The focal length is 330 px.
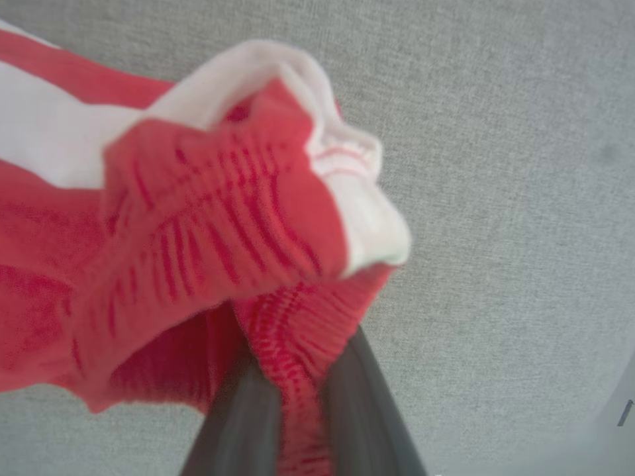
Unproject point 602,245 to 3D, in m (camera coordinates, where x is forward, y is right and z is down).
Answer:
(0.180, 0.149, 0.004)

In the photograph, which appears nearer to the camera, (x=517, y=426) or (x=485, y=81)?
(x=485, y=81)

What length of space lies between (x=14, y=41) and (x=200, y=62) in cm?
5.8

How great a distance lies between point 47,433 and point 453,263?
0.662ft

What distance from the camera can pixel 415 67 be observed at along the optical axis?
5.15 inches

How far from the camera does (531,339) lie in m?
0.183

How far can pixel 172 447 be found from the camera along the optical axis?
151 millimetres

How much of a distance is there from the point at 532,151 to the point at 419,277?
7.7 centimetres

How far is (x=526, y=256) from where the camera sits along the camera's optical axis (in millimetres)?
167

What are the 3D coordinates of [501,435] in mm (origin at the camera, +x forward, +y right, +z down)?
(200, 109, 117)

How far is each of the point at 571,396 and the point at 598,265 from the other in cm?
8.5

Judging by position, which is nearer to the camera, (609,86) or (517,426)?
(609,86)

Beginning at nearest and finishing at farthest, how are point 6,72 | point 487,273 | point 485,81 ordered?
point 6,72 < point 485,81 < point 487,273

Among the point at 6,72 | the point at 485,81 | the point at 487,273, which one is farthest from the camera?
the point at 487,273

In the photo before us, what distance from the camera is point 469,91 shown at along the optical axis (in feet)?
0.458

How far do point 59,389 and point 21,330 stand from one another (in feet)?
0.143

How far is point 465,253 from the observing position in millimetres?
157

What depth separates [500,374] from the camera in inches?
7.29

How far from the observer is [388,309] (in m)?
0.154

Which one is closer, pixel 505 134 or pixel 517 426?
pixel 505 134

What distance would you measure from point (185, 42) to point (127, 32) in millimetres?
19

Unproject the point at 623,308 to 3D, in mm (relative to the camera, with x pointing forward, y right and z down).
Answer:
(197, 176, 40)

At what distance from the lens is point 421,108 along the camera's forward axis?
135 millimetres
